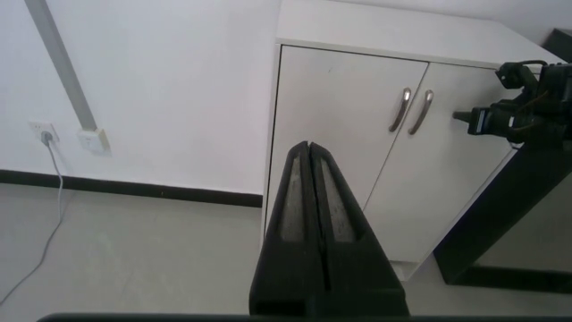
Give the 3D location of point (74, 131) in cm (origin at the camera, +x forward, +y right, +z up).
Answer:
(108.1, -78.4, 12.1)

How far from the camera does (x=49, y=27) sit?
0.817 m

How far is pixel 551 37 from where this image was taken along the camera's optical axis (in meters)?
0.789

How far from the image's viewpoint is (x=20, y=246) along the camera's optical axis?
1.091 meters

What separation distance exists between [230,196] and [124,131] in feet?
1.585

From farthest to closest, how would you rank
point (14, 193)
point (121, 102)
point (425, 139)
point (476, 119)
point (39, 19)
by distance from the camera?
point (14, 193) > point (121, 102) > point (39, 19) > point (425, 139) > point (476, 119)

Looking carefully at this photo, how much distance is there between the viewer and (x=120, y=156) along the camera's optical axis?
3.792ft

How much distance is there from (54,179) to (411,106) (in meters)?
1.433

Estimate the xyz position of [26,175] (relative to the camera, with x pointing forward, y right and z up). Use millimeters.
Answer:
(1246, -1113, -49)

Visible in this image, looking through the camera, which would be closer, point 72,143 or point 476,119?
point 476,119

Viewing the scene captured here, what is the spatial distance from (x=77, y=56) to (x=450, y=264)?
1.485m

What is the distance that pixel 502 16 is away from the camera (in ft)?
2.539

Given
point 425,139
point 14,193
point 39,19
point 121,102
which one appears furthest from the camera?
point 14,193

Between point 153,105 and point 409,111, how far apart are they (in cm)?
81.1

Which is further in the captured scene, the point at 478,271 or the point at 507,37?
the point at 478,271

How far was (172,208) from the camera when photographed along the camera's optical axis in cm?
126.3

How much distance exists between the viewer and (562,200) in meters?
0.828

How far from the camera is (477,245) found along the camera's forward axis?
98.4 centimetres

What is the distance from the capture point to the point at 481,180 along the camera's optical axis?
0.748 meters

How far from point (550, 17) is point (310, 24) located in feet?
2.304

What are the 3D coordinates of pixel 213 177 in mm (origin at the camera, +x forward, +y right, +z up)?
(1216, -296, -55)

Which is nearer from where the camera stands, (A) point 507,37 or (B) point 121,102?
(A) point 507,37

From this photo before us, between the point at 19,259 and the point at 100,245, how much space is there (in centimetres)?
26.7
